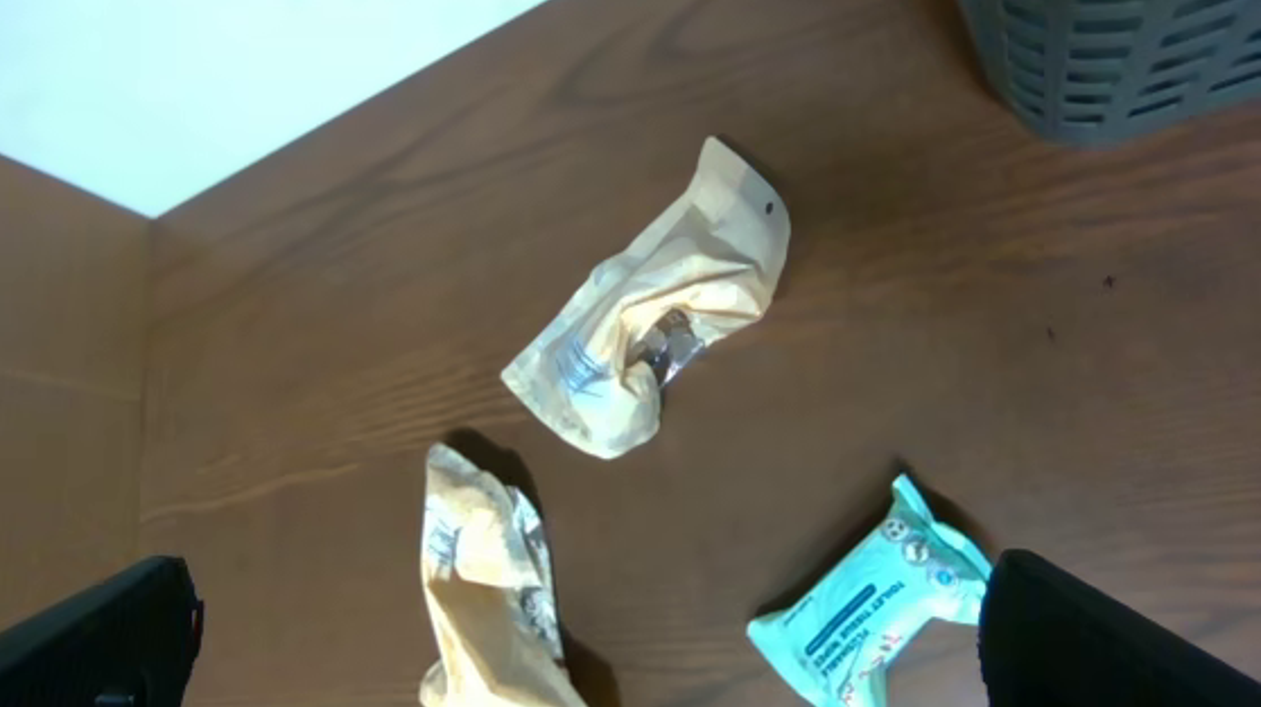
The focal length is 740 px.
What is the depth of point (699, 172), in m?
0.503
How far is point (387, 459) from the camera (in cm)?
58.7
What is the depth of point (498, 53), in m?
0.639
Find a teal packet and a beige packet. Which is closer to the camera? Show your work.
Teal packet: at (873, 624), depth ≈ 35.4 cm
Beige packet: at (493, 615), depth ≈ 47.5 cm
Compare the depths: 35.4 < 47.5
Answer: teal packet
